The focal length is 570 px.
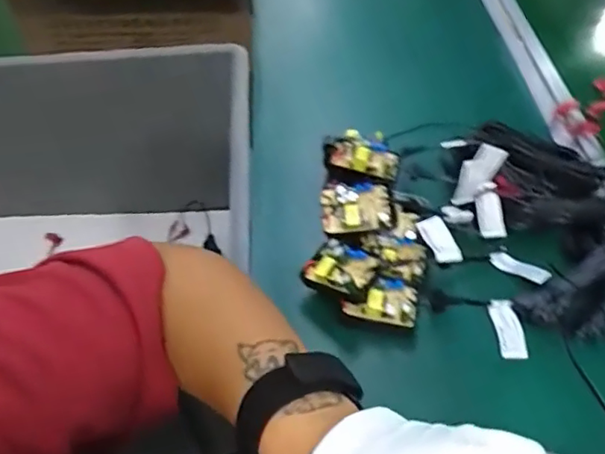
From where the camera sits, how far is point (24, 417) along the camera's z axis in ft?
0.779

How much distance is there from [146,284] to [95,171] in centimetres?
54.7

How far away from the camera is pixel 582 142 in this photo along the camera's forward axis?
0.546 meters

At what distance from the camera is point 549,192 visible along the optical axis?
0.491 metres

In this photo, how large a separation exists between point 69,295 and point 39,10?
124.6 centimetres

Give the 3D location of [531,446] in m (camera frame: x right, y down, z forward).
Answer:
(0.093, 0.089, 0.230)

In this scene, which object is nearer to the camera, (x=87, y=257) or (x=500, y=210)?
(x=87, y=257)

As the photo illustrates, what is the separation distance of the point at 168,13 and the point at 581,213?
1051 millimetres

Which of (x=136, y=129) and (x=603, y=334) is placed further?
(x=136, y=129)

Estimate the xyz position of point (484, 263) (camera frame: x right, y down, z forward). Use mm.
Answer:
(148, 29, 458)

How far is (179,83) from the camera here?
2.383 ft

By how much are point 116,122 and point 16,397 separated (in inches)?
23.19

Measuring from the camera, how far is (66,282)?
0.297 meters

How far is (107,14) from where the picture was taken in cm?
125.8

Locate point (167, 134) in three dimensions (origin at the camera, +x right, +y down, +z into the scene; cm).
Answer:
(-18.8, -12.8, 79.3)

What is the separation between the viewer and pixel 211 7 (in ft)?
4.030

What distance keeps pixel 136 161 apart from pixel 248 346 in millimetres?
590

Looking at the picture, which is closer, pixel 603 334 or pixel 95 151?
pixel 603 334

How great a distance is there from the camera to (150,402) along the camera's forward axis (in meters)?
0.309

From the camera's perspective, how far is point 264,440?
0.254m

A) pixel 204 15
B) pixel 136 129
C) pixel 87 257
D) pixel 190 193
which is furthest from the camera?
pixel 204 15

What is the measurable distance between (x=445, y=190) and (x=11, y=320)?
34.1 cm

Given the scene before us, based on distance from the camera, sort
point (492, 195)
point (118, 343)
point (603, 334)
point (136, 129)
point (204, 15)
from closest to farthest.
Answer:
point (118, 343)
point (603, 334)
point (492, 195)
point (136, 129)
point (204, 15)
